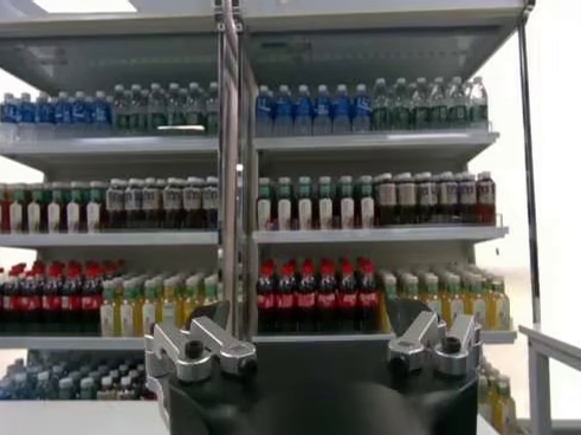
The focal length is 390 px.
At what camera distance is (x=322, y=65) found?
5.258 feet

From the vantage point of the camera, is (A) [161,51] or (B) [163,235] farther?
(A) [161,51]

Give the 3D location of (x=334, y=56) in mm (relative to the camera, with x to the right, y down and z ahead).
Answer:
(173, -635, 1545)

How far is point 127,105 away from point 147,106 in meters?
0.075

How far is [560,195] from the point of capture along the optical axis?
1.804 m

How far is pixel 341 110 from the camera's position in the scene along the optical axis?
1417 millimetres

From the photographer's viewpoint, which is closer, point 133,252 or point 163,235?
point 163,235

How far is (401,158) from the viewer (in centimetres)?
161.2

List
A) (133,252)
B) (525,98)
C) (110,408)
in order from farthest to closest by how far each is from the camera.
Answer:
(133,252) → (525,98) → (110,408)

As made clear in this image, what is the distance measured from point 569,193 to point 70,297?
2157mm

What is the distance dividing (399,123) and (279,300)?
0.762 meters

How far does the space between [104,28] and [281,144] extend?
0.705m

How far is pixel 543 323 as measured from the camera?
3.718ft

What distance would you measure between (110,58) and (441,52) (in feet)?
4.231

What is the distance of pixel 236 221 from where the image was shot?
1256 millimetres

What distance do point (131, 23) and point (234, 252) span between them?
2.752 feet

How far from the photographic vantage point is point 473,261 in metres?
1.614

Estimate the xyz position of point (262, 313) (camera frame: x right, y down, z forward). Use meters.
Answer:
(-0.096, 0.326, 1.327)

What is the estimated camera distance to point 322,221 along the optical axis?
1363mm

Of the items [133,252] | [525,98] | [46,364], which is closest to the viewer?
[525,98]

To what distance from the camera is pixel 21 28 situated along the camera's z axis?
4.374 ft

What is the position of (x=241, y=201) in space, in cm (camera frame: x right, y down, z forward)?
(-15.6, -5.1, 127.2)

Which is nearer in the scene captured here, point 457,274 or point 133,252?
point 457,274
